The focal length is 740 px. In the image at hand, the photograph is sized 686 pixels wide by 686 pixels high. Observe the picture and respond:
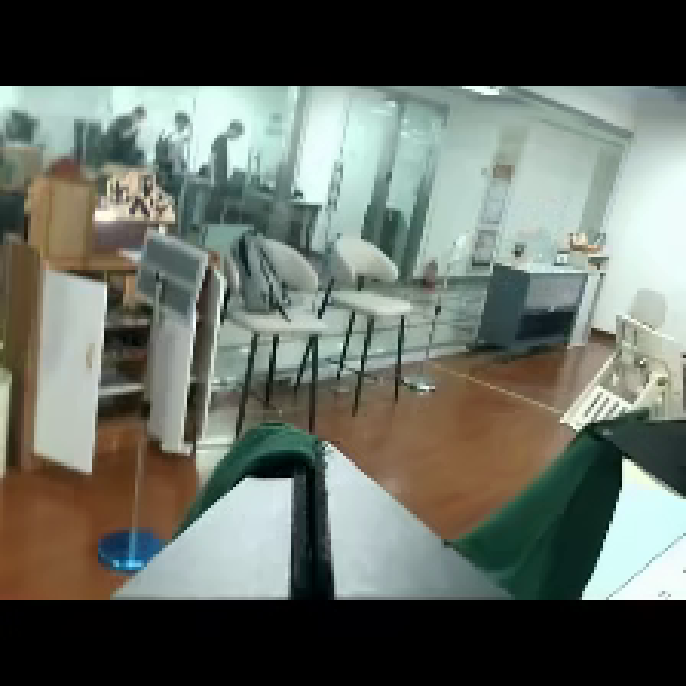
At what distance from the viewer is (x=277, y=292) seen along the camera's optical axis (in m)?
4.334

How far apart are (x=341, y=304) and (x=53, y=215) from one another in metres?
2.111

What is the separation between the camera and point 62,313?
3332mm

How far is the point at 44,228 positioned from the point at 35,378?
27.85 inches

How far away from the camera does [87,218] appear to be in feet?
11.726

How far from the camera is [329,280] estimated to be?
515.4 centimetres

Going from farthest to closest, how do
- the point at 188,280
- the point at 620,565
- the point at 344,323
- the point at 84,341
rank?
the point at 344,323 → the point at 84,341 → the point at 188,280 → the point at 620,565

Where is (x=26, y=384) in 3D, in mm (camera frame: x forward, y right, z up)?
(3398, -1356, -136)

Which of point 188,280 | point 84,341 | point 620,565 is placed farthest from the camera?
point 84,341

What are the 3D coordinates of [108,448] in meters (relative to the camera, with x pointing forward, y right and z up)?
(3.759, -1.078, -0.480)

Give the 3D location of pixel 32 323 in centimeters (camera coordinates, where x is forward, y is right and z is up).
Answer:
(334.2, -130.6, 14.5)

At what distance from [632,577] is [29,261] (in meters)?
2.796

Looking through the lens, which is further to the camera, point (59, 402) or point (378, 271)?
point (378, 271)

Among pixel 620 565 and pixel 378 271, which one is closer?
pixel 620 565

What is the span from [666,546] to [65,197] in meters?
2.942

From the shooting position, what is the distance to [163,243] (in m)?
2.693

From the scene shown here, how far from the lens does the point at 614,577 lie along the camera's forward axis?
1537 millimetres

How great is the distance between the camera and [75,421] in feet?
11.298

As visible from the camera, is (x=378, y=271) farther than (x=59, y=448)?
Yes

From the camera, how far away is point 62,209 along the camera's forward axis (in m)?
3.496

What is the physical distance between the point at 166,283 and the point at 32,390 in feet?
3.850

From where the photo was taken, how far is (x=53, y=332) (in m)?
3.364

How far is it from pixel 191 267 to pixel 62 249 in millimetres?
1251
